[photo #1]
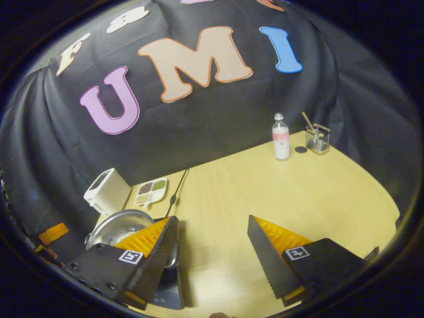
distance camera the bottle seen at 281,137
about 444 millimetres
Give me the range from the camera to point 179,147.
about 590 millimetres
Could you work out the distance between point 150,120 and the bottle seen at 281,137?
about 486 millimetres
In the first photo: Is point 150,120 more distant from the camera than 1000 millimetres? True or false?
false
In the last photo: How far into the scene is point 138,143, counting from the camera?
about 548 millimetres
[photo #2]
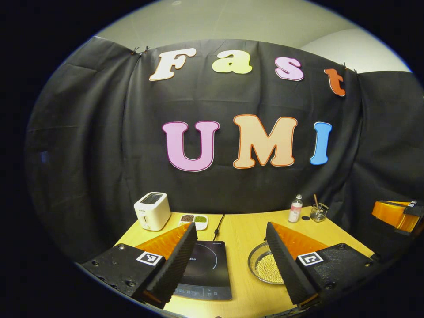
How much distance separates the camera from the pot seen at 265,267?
about 296 millimetres
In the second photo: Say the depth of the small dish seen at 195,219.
about 691 millimetres
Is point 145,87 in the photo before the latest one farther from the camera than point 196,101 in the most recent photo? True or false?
false
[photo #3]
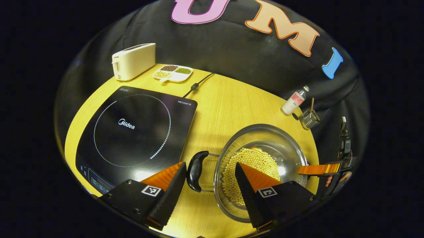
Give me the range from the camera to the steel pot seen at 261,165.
about 211 millimetres
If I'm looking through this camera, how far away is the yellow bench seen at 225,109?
about 329 millimetres
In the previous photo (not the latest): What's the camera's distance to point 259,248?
about 363 millimetres
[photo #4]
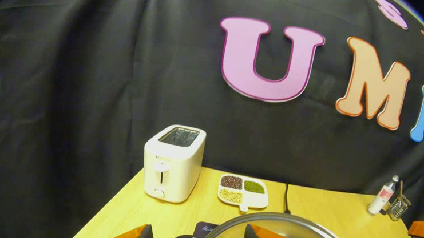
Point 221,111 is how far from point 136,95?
about 303 millimetres
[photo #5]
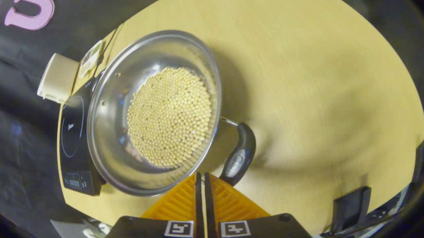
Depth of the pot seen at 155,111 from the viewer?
about 275 millimetres
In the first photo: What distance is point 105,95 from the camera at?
about 397 millimetres
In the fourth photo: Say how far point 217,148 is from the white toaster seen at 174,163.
about 246 millimetres
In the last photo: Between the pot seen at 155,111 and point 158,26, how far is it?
about 292 millimetres
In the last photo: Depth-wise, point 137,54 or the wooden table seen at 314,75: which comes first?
the wooden table seen at 314,75
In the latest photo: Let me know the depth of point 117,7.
about 395 millimetres
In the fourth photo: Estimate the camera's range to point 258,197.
about 451 millimetres
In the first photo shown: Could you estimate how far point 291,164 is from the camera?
about 468 millimetres
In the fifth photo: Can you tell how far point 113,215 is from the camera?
about 290 millimetres
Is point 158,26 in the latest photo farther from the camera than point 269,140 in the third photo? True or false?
true
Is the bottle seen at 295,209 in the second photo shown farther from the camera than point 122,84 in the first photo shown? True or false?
true
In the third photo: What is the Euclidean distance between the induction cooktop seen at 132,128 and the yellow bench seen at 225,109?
about 265 millimetres
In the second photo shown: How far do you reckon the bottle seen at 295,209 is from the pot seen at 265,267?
about 383 millimetres
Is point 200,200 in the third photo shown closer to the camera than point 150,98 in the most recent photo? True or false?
true
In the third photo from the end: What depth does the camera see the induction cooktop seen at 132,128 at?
about 163 millimetres
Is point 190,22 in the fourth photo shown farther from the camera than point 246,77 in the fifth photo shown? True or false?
true
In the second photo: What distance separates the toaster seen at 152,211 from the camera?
about 562 millimetres
